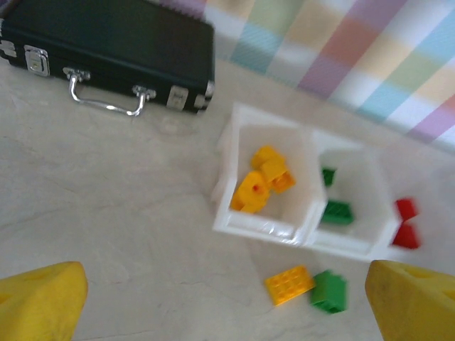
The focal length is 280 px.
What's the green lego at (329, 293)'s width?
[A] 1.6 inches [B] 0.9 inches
A
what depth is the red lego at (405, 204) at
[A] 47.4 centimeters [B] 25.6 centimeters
A
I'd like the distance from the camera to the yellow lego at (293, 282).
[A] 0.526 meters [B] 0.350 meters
B
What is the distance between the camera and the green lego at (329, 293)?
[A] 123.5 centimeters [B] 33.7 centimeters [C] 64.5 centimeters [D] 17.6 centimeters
B
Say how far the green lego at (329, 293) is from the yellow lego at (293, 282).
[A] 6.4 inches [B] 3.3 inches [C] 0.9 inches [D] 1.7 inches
D
